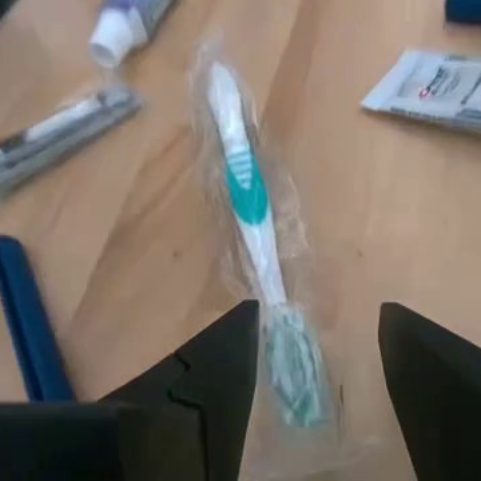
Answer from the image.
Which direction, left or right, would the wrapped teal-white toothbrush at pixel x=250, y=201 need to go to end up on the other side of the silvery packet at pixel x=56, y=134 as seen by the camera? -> left
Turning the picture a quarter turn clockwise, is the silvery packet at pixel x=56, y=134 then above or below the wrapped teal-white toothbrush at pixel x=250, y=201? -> above
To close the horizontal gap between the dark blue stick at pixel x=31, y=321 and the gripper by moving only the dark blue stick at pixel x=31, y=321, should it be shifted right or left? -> right
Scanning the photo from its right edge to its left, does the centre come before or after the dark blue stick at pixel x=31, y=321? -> before
